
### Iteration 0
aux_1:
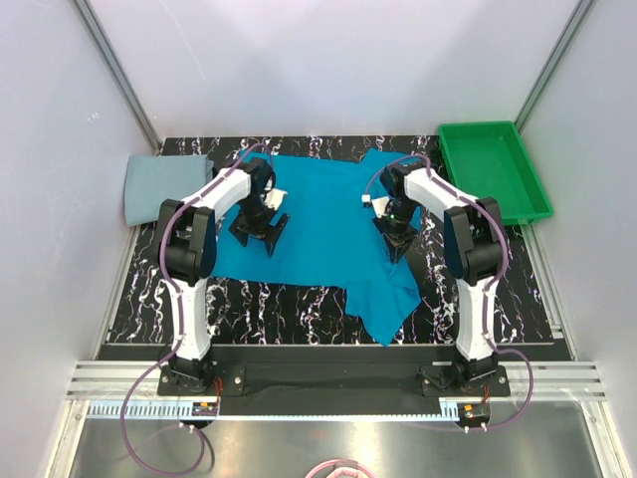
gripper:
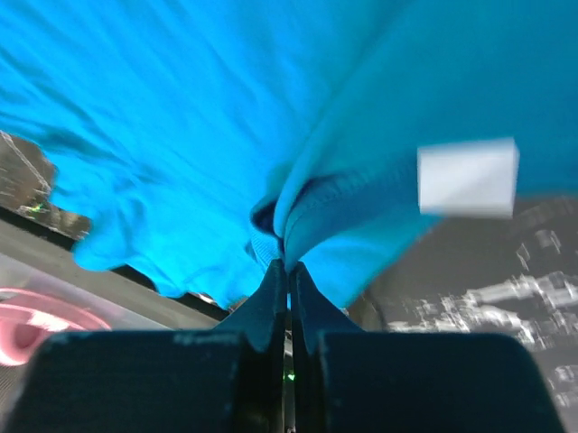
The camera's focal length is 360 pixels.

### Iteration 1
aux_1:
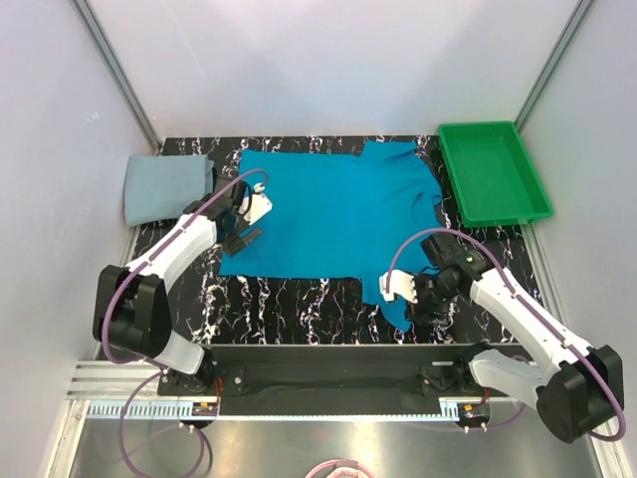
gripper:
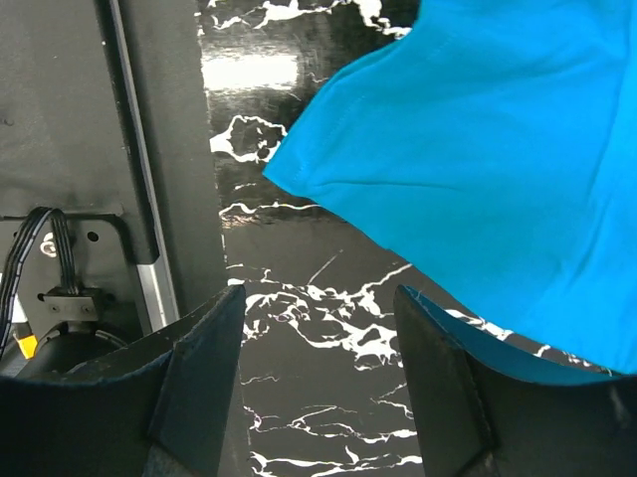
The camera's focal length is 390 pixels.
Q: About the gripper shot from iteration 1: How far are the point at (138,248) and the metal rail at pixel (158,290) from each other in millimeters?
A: 31 mm
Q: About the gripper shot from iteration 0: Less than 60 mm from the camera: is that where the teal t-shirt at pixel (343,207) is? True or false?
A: False
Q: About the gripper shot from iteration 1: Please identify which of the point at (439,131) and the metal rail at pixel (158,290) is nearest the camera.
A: The point at (439,131)
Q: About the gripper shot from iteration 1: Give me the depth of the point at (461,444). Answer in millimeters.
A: 78 mm
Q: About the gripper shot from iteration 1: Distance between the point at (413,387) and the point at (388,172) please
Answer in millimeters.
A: 120 mm
